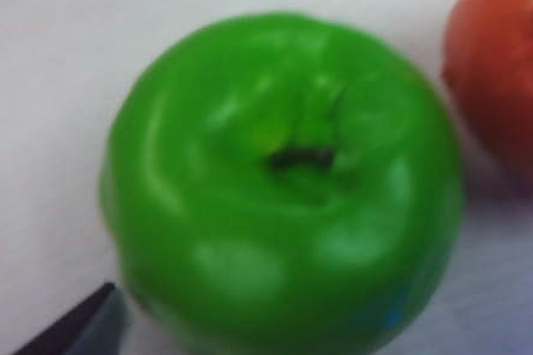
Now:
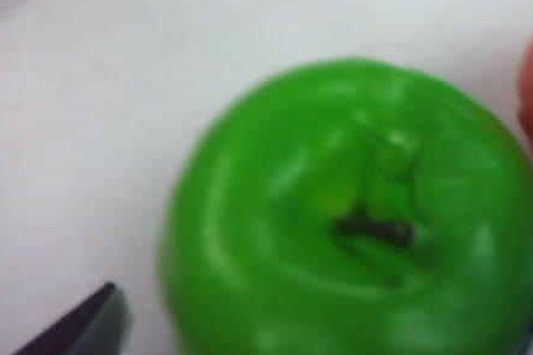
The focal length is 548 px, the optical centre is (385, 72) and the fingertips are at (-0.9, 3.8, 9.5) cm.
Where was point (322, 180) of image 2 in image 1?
[254, 118]
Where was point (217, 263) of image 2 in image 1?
[153, 186]
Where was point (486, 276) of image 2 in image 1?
[401, 199]
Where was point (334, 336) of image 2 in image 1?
[264, 248]
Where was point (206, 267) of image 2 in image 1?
[143, 190]
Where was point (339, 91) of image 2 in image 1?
[269, 39]
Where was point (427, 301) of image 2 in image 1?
[347, 217]
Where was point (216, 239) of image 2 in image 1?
[152, 165]
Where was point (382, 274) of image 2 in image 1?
[308, 196]
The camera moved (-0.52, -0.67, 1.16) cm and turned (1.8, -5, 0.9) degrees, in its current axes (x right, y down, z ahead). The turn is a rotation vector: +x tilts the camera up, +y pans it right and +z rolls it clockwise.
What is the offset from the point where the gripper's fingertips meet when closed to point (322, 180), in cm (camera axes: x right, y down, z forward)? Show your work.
Match in image 1: (254, 118)
Lens distortion: small
Without the rotation = (254, 118) rotated by (-1.8, 5, -0.9) degrees = (304, 136)
Parallax in y = 136 - 180 = -44 px
Pixels from centre = 136 - 72 = 64 px
Depth = (focal length * move down - pixels from centre * move ahead) / parallax = (548 * (-0.67) - 64 * 1.16) / (-44) = (-367.16 - 74.24) / (-44) = -441.4 / (-44) = 10.0 cm
Right of the camera = (x - centre x) * depth / focal length = (322 - 385) * 10.0 / 548 = -1.1 cm
Down from the camera = (y - centre y) * depth / focal length = (180 - 72) * 10.0 / 548 = 2.0 cm
From the fingertips = (right, down, depth) - fingertips = (-1.1, 2.0, 10.0) - (-0.9, 3.8, 9.5) = (-0.2, -1.8, 0.5) cm
Is that point where the fingertips would close? maybe
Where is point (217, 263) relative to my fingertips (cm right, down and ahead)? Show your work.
Match in image 1: (153, 186)
Lens distortion: small
Without the rotation = (153, 186) rotated by (-1.8, 5, -0.9) degrees = (208, 203)
Parallax in y = 203 - 263 = -60 px
Pixels from centre = 203 - 72 = 131 px
Depth = (focal length * move down - pixels from centre * move ahead) / parallax = (548 * (-0.67) - 131 * 1.16) / (-60) = (-367.16 - 151.96) / (-60) = -519.12 / (-60) = 8.7 cm
Right of the camera = (x - centre x) * depth / focal length = (217 - 385) * 8.7 / 548 = -2.7 cm
Down from the camera = (y - centre y) * depth / focal length = (263 - 72) * 8.7 / 548 = 3.0 cm
From the fingertips = (right, down, depth) - fingertips = (-2.7, 3.0, 8.7) - (-0.9, 3.8, 9.5) = (-1.8, -0.8, -0.8) cm
Is that point where the fingertips would close? maybe
